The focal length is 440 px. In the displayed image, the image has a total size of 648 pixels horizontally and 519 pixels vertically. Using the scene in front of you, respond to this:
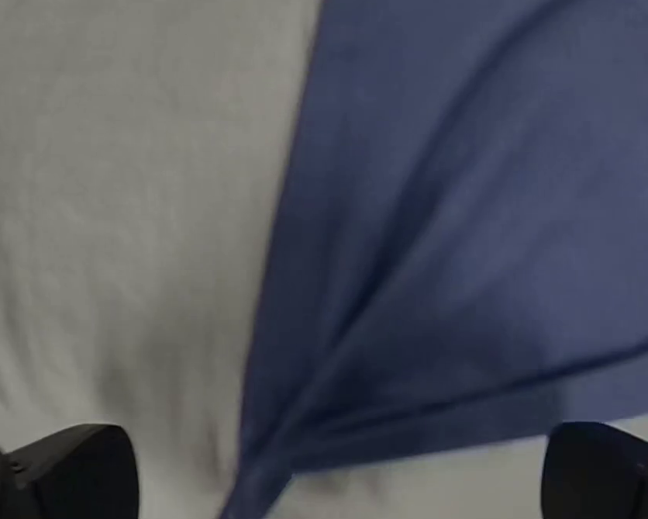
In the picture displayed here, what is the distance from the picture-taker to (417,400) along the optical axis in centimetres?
15.5

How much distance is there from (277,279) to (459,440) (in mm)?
93

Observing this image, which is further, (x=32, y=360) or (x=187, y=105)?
(x=187, y=105)

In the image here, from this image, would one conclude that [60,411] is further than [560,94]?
No

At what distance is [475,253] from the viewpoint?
0.552 ft

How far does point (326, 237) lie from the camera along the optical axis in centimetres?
16.8

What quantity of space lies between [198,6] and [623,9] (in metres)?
0.30

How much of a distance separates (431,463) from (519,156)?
0.448 feet

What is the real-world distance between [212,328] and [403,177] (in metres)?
0.10

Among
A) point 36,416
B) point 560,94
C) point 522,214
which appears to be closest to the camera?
point 36,416

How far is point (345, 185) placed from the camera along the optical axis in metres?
0.17

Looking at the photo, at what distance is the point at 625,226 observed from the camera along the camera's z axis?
0.579ft

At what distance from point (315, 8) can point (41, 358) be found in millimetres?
211

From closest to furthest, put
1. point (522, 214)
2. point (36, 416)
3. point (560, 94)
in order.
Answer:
1. point (36, 416)
2. point (522, 214)
3. point (560, 94)

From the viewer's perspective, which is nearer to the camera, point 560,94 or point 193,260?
point 193,260

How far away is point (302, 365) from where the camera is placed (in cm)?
15.5

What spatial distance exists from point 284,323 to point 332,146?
76 millimetres

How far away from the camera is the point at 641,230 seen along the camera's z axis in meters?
0.18

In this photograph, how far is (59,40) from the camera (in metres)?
0.20

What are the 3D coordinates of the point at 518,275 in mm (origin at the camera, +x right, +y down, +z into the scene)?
(79, 7, 167)

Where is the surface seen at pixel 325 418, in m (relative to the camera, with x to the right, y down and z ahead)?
(0.000, 0.057, 0.153)

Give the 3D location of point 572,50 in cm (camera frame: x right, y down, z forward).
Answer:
(14.9, -12.3, 21.5)

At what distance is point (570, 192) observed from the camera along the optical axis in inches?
7.04
